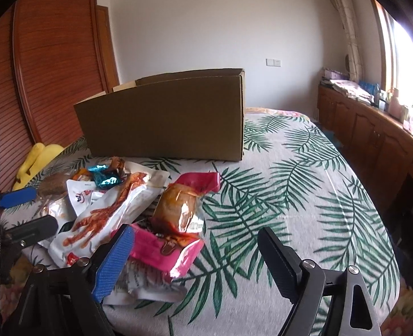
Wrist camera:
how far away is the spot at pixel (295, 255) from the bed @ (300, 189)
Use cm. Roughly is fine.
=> 14
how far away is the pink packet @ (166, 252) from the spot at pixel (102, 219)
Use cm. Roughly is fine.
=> 9
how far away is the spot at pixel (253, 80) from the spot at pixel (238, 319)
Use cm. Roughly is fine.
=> 212
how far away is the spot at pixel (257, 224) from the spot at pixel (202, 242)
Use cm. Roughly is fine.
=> 6
